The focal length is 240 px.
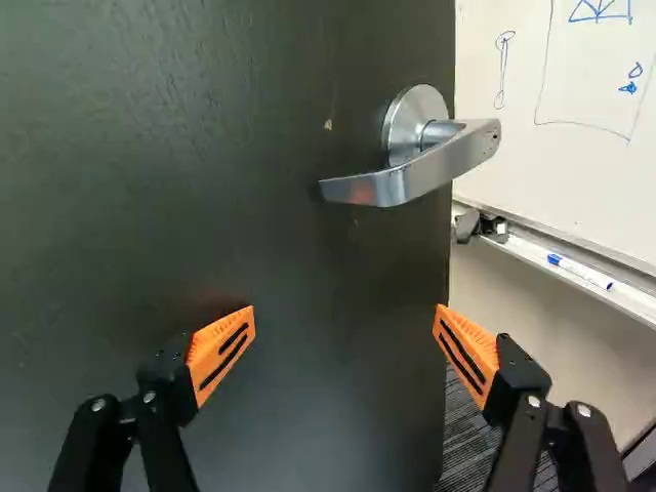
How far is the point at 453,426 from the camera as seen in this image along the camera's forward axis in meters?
0.84

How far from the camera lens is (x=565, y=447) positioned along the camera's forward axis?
0.10m

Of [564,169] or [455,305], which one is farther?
[455,305]

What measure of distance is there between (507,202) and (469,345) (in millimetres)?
624

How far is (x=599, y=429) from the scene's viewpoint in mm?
89

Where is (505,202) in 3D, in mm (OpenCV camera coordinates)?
(430, -138, 617)

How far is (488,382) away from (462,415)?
0.98 meters

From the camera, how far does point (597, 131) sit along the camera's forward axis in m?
0.40

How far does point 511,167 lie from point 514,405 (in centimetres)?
63.6

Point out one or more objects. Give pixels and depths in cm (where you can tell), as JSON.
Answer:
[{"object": "lever handle", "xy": [410, 176]}, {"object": "marker tray", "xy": [615, 291], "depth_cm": 41.9}, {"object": "whiteboard", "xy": [563, 92], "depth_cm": 43.0}]

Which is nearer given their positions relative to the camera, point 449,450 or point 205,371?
point 205,371

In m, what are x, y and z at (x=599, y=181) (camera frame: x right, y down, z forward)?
(0.471, -0.134, 0.425)

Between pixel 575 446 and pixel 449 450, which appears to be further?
pixel 449 450

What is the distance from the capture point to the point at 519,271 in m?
0.78

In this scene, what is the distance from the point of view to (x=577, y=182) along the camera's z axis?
45.7 centimetres

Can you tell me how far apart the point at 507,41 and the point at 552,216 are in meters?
0.38

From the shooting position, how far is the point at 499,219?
0.65 metres

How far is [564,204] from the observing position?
0.49 m
